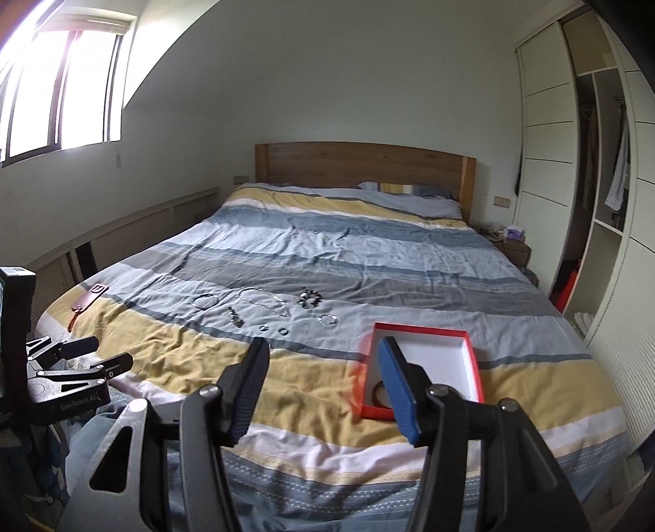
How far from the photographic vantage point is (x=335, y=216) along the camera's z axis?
146.9cm

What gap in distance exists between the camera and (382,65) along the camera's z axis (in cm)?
157.1

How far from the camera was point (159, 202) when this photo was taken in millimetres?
1537

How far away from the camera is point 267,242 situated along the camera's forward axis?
3.366 feet

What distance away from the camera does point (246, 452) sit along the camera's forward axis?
0.260 metres

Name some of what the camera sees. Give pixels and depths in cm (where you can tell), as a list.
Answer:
- bedside table (512,246): 154.6 cm
- window (59,81)
- red box (424,365)

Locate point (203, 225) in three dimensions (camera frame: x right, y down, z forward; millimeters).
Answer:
(-670, -223, 1237)

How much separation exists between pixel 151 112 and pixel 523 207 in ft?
9.860

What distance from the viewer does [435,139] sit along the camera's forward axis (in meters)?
1.727

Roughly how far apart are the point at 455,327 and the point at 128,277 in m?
1.015

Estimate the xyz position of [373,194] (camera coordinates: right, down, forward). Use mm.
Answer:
(324, -511, 1723)

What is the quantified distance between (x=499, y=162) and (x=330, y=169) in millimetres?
1469

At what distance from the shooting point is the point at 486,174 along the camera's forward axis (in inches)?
68.26

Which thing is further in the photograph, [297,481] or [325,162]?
[325,162]

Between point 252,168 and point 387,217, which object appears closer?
point 387,217

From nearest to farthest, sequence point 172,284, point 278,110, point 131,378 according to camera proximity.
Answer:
point 131,378
point 172,284
point 278,110

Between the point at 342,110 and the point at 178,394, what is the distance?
2119mm

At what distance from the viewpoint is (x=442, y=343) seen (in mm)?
480
